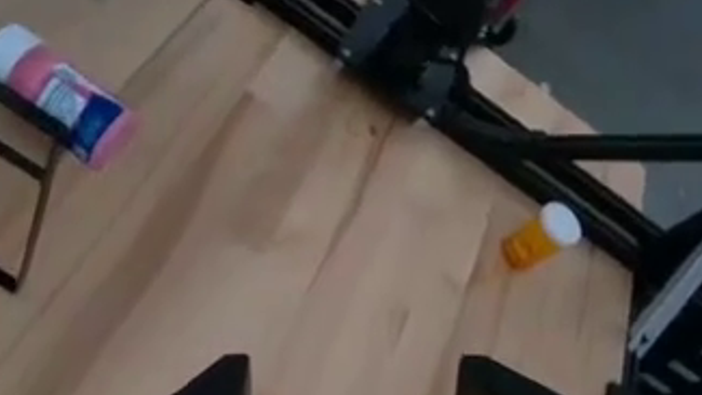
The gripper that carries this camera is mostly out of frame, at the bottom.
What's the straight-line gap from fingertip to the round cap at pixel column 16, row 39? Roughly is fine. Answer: About 12 in.
